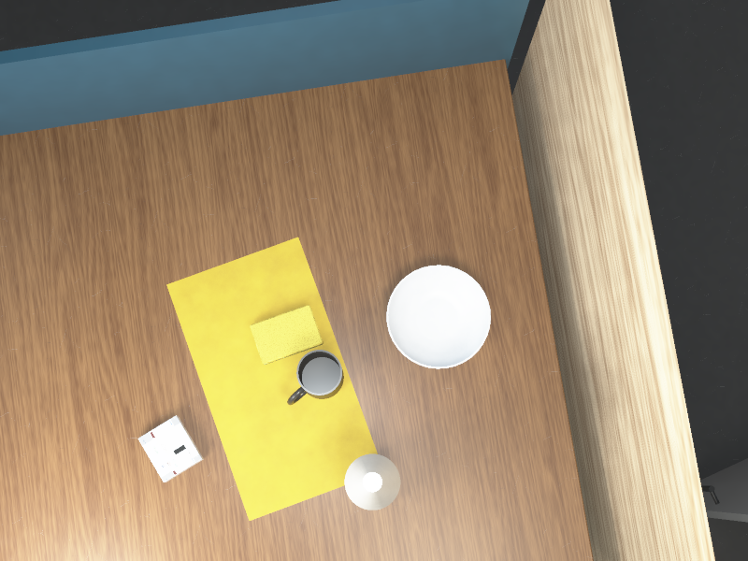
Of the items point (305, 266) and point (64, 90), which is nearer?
point (64, 90)

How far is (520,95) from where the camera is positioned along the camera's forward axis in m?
2.70

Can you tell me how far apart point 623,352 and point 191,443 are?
773 mm

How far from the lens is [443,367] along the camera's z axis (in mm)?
2347

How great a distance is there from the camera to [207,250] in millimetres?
2426

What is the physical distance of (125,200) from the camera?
8.002 ft

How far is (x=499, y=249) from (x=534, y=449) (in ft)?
1.18

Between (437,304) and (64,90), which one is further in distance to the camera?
(437,304)

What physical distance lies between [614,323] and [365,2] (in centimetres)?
62.7

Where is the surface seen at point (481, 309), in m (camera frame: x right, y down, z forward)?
(0.188, 0.050, 2.382)

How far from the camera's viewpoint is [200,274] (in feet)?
7.94

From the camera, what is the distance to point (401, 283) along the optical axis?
2.37 m

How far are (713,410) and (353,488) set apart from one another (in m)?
1.24

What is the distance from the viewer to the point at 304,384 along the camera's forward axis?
2.39 meters

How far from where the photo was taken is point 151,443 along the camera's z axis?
235.0 cm

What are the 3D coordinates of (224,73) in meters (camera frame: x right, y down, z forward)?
(-0.253, -0.351, 2.303)
